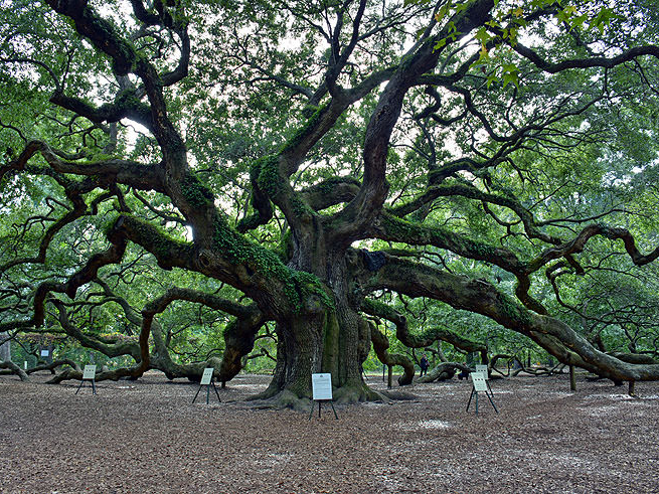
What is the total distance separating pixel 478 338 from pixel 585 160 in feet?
23.2

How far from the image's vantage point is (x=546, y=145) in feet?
40.7

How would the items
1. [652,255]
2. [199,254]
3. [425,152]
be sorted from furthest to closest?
[425,152] > [652,255] > [199,254]

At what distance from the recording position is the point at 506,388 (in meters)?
12.9

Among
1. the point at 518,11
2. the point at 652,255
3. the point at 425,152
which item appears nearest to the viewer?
the point at 518,11

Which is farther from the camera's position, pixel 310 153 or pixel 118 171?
pixel 310 153

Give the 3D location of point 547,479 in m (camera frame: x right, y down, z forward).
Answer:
(1.82, 1.94, 3.77)

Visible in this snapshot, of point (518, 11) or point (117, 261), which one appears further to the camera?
point (117, 261)

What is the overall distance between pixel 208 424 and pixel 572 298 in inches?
582

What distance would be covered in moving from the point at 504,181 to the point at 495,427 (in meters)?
10.4

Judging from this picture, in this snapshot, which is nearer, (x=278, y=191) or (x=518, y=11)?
(x=518, y=11)

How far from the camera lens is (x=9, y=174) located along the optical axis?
9.88 m

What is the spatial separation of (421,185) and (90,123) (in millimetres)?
11040

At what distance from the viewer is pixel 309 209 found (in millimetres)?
9902

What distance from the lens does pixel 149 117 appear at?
8474 millimetres

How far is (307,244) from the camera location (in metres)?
9.82

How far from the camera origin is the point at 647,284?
14267 mm

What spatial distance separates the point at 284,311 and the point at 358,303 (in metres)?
2.05

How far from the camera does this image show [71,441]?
5.48 meters

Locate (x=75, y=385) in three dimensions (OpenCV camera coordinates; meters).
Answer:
(-7.69, 4.21, 13.56)

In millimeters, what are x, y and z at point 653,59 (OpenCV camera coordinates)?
(7207, -4164, 10090)

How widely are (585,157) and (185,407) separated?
12.1 metres

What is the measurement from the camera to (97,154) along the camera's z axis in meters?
9.21
